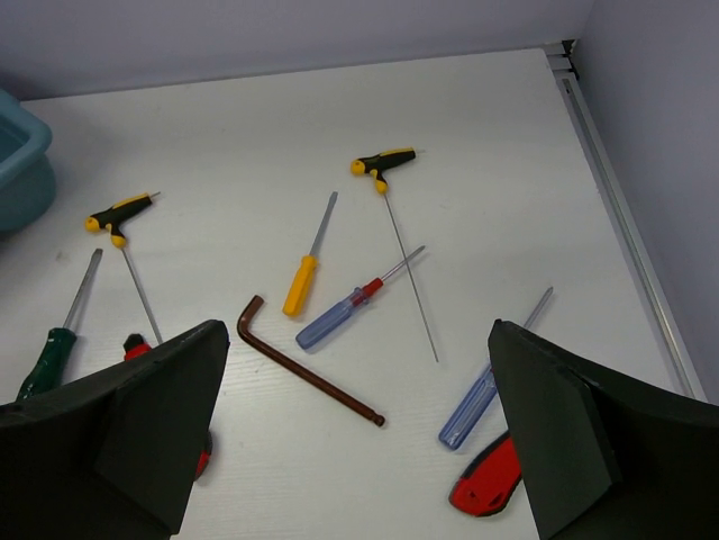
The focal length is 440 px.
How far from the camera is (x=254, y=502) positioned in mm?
376

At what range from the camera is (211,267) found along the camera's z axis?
476 millimetres

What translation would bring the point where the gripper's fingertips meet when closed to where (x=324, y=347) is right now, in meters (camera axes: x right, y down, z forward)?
(-0.031, 0.056, 0.282)

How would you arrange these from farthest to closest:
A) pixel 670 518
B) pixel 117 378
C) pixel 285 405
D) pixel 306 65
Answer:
pixel 306 65 > pixel 285 405 > pixel 117 378 > pixel 670 518

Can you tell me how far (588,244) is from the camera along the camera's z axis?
18.16 inches

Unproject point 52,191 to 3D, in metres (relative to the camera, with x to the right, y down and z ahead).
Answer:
(-0.356, -0.089, 0.513)

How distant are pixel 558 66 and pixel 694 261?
314 millimetres

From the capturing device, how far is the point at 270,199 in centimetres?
51.0

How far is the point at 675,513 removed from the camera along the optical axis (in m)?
0.063

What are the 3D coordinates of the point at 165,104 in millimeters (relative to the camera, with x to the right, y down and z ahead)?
(-254, -219, 587)

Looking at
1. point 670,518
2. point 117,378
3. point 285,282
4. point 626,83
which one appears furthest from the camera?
point 626,83

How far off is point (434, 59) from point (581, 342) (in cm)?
41.1

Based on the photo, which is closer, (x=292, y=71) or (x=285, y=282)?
(x=285, y=282)

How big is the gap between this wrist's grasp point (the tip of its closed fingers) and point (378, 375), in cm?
28.0

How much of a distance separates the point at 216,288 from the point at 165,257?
2.90 inches

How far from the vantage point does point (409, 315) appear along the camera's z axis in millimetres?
440

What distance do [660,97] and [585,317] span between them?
0.810ft

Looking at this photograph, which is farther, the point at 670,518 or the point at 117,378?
the point at 117,378

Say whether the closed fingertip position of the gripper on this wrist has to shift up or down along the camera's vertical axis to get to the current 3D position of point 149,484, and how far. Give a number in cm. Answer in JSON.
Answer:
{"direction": "down", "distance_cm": 2.6}

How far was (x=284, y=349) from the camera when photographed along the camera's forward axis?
43.3 centimetres

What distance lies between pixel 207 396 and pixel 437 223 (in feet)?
1.270

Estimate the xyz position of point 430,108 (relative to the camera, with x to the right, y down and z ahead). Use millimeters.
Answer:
(95, -200, 555)

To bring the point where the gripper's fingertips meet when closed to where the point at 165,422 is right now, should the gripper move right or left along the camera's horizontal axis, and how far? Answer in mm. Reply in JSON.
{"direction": "left", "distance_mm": 45}

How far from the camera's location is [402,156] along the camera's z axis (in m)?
0.512

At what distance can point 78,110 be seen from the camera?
59.3cm

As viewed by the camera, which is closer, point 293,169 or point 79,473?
point 79,473

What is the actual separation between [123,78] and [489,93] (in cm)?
49.8
